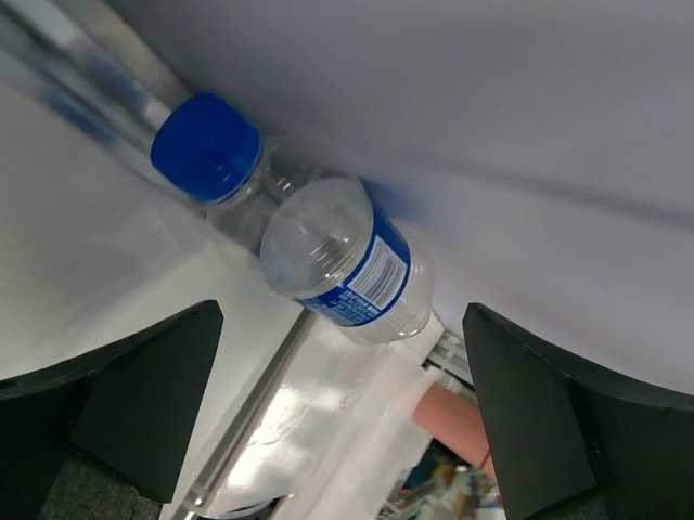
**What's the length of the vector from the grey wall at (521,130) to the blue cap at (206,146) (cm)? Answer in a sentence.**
That's roughly 8.6 centimeters.

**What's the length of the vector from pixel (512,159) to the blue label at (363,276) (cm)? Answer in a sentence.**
That's roughly 7.6 centimeters.

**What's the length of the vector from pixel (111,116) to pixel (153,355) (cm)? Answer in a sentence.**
That's roughly 8.0 centimeters.

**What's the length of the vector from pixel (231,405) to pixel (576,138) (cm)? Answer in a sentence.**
That's roughly 21.5 centimeters.

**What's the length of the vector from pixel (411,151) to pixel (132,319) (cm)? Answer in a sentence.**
That's roughly 11.9 centimeters.

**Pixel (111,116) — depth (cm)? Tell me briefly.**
Around 13.3 centimeters.

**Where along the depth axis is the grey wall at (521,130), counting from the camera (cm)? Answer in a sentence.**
It's 10.1 centimeters away.

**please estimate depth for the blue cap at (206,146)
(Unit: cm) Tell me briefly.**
Approximately 12.3 centimeters.

